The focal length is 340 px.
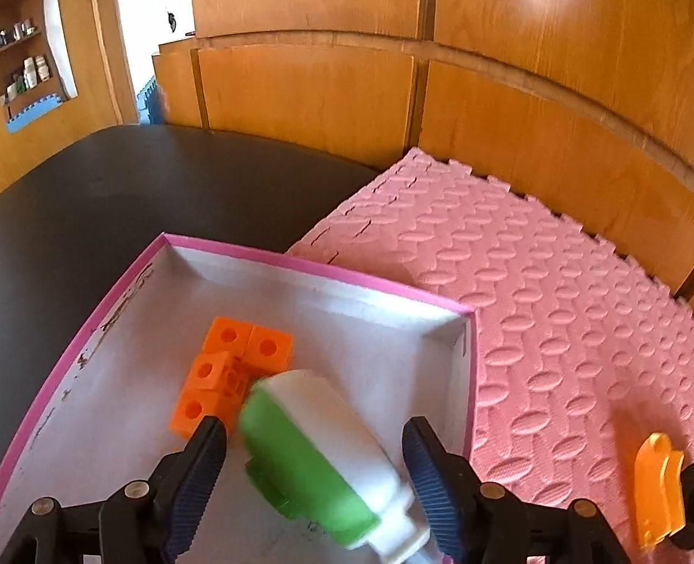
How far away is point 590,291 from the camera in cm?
24.1

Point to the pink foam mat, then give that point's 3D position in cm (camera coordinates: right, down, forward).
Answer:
(572, 303), at (17.7, 1.0, 22.8)

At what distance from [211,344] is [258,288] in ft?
0.178

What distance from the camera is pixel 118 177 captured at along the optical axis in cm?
40.6

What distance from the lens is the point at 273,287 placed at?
0.630 feet

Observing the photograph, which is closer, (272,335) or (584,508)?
(584,508)

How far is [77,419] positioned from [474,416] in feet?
0.641

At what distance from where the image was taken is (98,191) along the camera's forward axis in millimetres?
379

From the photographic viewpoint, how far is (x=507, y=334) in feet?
0.660

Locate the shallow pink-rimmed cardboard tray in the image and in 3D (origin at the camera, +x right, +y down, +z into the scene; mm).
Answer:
(321,274), at (-13, -4, 182)

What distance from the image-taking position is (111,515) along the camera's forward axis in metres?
0.052

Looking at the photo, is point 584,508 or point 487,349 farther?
point 487,349

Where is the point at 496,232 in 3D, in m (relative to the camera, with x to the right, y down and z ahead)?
(0.128, -0.045, 0.276)

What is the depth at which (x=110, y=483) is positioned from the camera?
0.365 ft

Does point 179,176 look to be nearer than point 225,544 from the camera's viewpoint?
No

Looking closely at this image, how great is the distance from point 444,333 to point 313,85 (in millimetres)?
375

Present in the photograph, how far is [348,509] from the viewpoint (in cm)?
8.5

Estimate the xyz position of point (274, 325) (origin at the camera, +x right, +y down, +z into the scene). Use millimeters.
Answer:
(-39, 23, 184)

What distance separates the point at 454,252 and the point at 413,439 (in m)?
0.173
